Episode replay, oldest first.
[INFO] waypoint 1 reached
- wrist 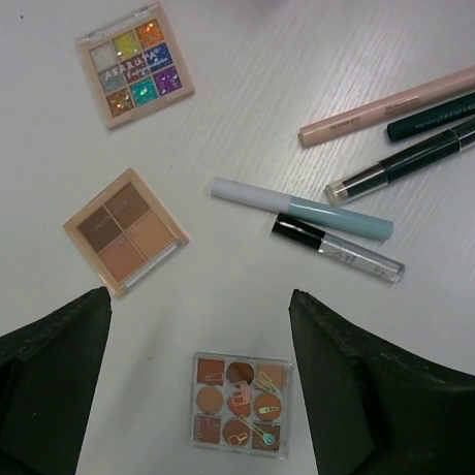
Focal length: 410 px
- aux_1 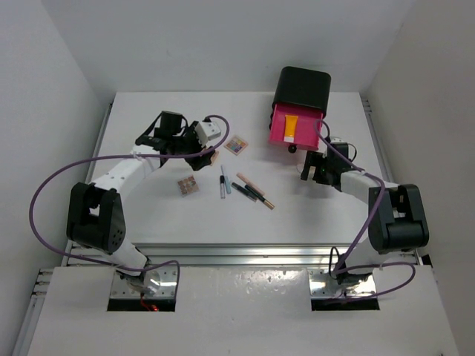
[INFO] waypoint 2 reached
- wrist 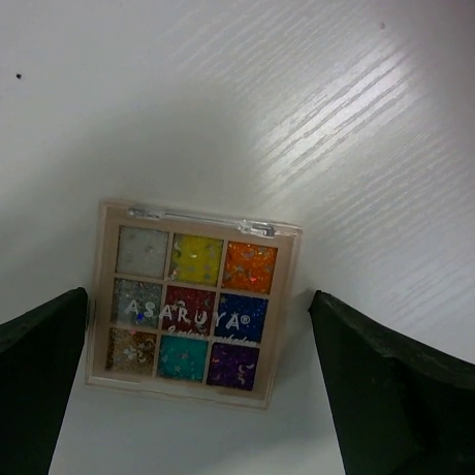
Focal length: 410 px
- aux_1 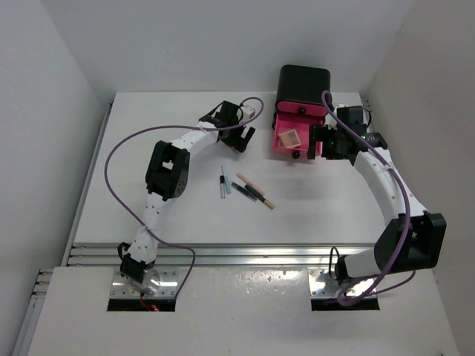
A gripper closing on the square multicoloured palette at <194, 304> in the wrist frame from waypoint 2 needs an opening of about 6.9 centimetres.
